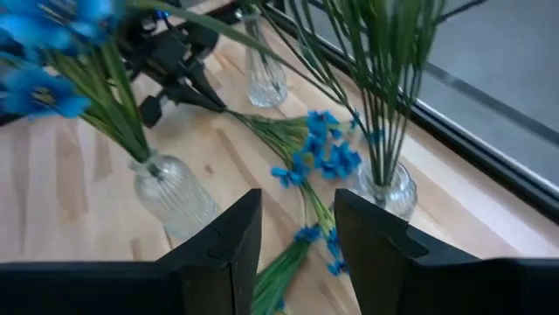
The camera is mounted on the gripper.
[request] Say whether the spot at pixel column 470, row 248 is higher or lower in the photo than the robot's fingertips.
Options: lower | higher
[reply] lower
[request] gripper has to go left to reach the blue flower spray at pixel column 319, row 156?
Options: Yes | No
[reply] No
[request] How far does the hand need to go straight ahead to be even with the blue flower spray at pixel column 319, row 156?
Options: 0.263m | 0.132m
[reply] 0.263m
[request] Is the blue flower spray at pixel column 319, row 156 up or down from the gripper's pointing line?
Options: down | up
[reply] down
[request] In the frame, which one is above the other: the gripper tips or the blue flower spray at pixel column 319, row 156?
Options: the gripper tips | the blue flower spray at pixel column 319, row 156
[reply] the blue flower spray at pixel column 319, row 156
